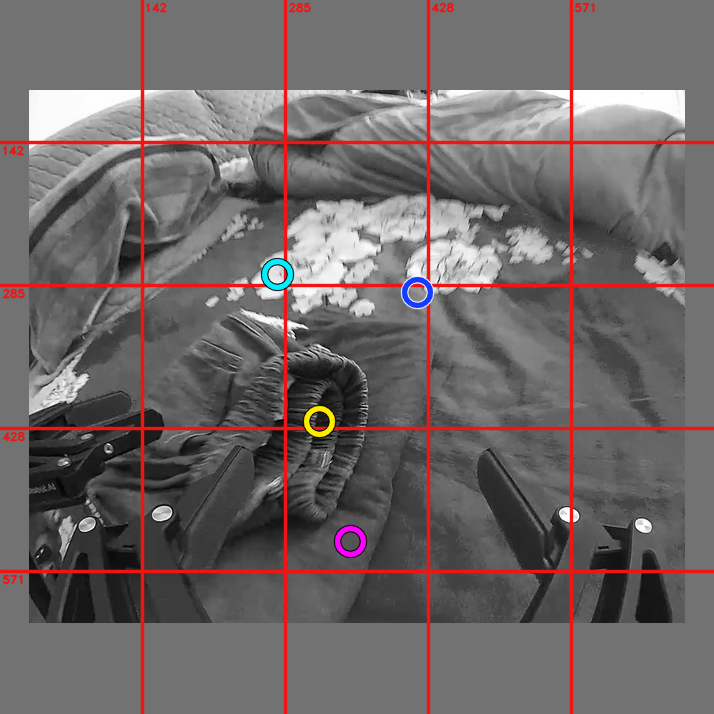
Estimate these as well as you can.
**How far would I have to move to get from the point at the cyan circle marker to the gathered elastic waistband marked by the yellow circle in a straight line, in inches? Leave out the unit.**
10.3

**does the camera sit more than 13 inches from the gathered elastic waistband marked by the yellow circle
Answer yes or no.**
no

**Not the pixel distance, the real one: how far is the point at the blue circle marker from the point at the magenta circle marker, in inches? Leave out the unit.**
9.0

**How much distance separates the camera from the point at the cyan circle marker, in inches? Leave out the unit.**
14.3

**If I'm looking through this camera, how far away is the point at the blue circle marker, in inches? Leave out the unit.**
11.2

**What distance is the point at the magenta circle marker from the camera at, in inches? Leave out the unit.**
4.9

